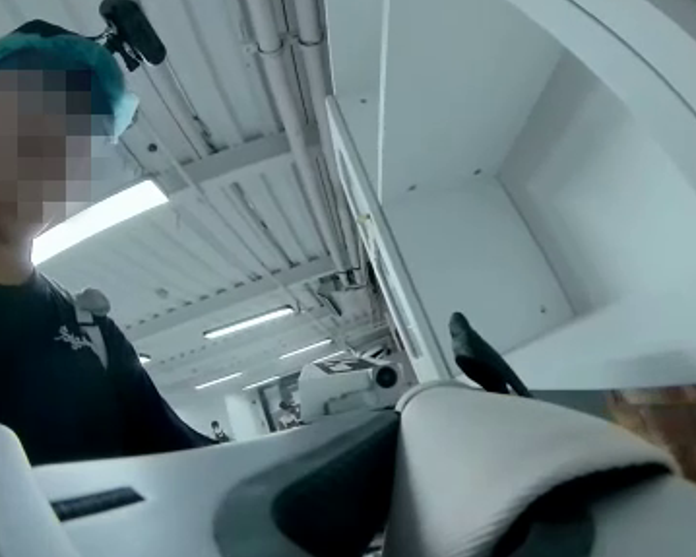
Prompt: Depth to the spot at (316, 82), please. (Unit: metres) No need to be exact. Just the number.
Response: 1.15

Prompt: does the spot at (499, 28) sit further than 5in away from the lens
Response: Yes

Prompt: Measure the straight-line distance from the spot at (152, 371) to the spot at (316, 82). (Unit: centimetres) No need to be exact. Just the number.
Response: 460

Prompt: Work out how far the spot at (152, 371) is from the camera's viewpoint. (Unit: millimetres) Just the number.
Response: 4080

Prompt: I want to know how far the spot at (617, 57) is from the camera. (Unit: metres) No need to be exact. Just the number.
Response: 0.05

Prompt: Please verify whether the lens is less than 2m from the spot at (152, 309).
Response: No

